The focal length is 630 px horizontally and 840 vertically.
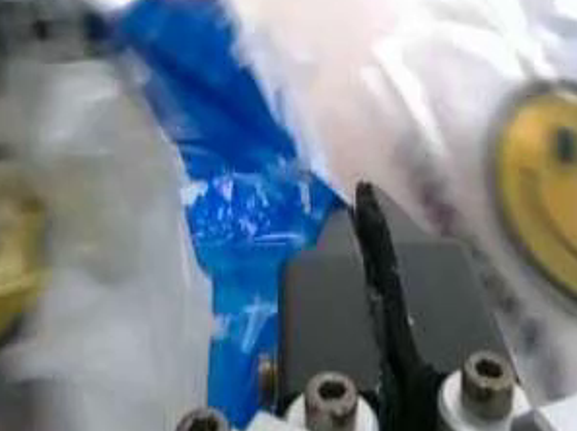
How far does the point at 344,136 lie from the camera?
523 mm

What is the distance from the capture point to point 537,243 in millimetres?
402

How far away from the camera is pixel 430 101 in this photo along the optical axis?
1.453 ft

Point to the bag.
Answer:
(164, 198)

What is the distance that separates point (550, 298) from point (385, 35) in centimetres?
19.5

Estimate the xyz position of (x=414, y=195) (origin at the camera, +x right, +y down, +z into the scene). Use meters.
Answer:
(0.090, -0.011, 0.452)

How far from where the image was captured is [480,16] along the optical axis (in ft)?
1.39

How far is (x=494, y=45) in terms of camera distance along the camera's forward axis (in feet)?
1.37

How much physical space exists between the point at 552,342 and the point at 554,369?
1.3 centimetres

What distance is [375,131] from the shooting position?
0.47 m

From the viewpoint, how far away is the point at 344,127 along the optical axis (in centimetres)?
52.3

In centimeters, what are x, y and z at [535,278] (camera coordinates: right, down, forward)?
(16.0, 3.0, 40.6)

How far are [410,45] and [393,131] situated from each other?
5.7cm

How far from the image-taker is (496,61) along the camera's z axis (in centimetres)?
41.5
